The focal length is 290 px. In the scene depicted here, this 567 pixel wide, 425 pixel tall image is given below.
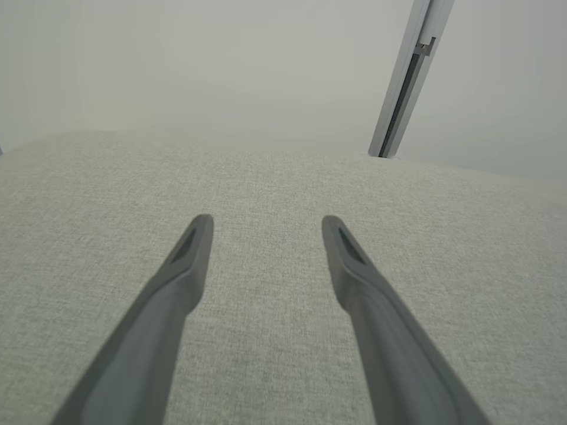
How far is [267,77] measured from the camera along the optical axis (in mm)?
608

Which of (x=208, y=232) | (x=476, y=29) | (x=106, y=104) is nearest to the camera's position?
(x=208, y=232)

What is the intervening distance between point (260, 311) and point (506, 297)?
0.176 meters

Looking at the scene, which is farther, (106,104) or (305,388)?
(106,104)

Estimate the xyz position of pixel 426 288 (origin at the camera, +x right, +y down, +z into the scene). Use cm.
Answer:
(10.0, 5.4, 20.6)

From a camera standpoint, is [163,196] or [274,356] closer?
[274,356]

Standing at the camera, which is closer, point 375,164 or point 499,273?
point 499,273

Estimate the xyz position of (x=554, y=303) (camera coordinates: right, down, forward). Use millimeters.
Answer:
(196, 66, 206)

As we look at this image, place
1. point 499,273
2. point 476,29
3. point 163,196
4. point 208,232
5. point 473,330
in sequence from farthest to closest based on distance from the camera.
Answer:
1. point 476,29
2. point 163,196
3. point 499,273
4. point 473,330
5. point 208,232

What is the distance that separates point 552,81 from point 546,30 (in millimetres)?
109

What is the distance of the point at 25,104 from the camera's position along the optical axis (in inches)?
26.00

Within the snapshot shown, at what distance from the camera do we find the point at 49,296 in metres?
0.175

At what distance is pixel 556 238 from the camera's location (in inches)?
10.63

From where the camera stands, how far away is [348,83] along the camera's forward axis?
0.611m

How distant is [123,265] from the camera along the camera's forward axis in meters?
0.197

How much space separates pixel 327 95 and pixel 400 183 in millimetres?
371

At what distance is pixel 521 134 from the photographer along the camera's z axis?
661 millimetres

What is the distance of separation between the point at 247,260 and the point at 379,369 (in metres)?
0.155

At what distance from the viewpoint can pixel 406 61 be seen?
0.584 m

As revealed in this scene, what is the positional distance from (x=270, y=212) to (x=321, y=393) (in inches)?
5.85

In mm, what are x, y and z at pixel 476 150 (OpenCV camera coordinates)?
(465, -151, 693)

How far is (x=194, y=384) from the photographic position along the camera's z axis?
14.5cm

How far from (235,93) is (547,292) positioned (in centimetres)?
61.0
